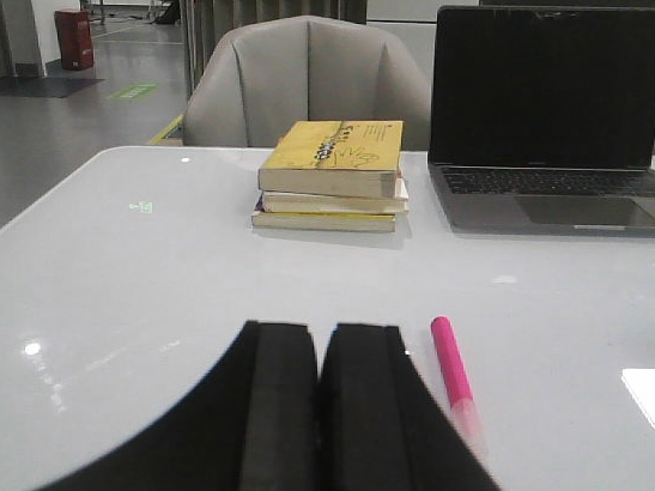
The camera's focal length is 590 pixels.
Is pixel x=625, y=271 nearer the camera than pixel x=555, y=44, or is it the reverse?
Pixel x=625, y=271
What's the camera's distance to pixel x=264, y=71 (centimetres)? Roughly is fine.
113 centimeters
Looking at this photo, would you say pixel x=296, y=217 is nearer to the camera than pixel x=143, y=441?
No
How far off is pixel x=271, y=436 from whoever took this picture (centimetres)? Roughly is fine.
8 centimeters
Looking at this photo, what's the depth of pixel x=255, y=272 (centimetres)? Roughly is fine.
54 centimeters
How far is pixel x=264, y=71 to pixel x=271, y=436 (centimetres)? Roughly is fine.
112 centimeters
